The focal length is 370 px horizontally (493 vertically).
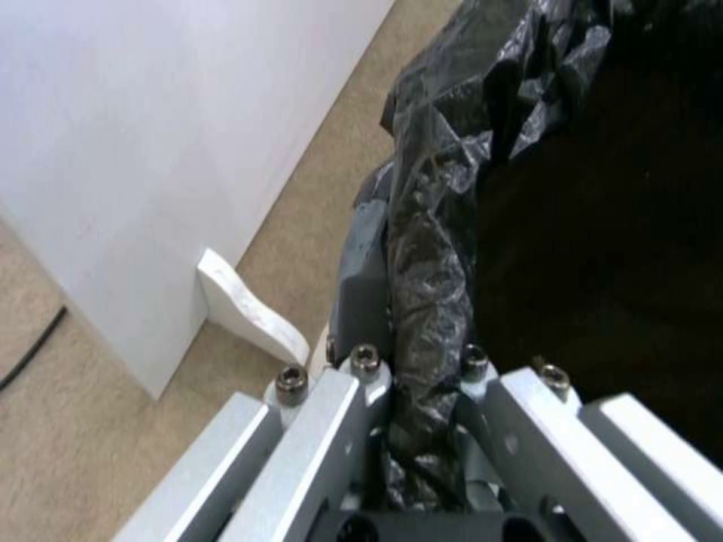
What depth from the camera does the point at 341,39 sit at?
0.631 metres

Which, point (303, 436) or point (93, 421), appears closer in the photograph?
point (303, 436)

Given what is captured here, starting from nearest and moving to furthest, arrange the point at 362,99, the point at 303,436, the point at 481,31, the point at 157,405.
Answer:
the point at 303,436 → the point at 481,31 → the point at 157,405 → the point at 362,99

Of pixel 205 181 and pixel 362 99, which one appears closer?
pixel 205 181

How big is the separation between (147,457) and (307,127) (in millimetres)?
418

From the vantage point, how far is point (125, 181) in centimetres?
28.6

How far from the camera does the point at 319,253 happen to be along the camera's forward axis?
57.4 cm

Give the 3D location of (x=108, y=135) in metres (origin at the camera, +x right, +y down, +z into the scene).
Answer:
(-0.178, -0.072, 0.259)

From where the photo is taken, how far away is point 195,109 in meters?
0.337

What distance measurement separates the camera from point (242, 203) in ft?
1.586

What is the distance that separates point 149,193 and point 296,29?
25.8cm

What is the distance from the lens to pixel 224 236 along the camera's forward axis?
46.5 centimetres

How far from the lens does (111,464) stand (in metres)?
0.423

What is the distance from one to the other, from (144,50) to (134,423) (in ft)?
1.099

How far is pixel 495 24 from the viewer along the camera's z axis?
112 millimetres

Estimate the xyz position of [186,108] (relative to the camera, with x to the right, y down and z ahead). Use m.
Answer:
(-0.153, -0.108, 0.325)

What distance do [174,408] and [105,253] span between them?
0.217 metres

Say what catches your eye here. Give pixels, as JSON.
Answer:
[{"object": "black bag", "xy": [428, 248]}]
